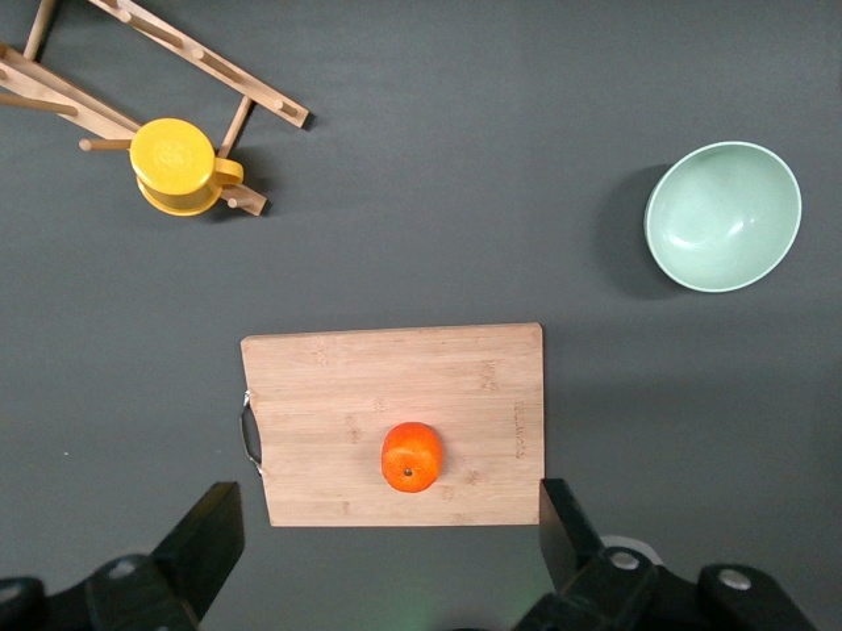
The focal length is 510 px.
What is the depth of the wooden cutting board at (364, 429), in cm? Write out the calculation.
Actual size ≈ 32.3 cm
Edges: (260, 433), (543, 423)
Size in pixels = √((543 - 260)² + (433 - 423)²) = 283 px
Distance from the camera = focal length × actual size / size in pixels = 510 × 32.3 / 283 = 58.2 cm
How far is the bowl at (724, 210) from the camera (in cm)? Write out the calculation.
Actual size ≈ 13.0 cm
Edges: (673, 165), (774, 267)
Size in pixels = √((774 - 673)² + (267 - 165)²) = 144 px
Distance from the camera = focal length × actual size / size in pixels = 510 × 13.0 / 144 = 46.0 cm
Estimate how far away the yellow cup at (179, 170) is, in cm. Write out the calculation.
Actual size ≈ 8.7 cm
Edges: (137, 134), (215, 201)
Size in pixels = √((215 - 137)² + (201 - 134)²) = 103 px
Distance from the camera = focal length × actual size / size in pixels = 510 × 8.7 / 103 = 43.1 cm
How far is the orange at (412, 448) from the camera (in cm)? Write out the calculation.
Actual size ≈ 7.3 cm
Edges: (412, 422), (412, 492)
Size in pixels = 492 - 422 = 70 px
Distance from the camera = focal length × actual size / size in pixels = 510 × 7.3 / 70 = 53.2 cm
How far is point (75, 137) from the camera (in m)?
0.540
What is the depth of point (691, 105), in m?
0.486
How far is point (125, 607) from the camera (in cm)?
9.0
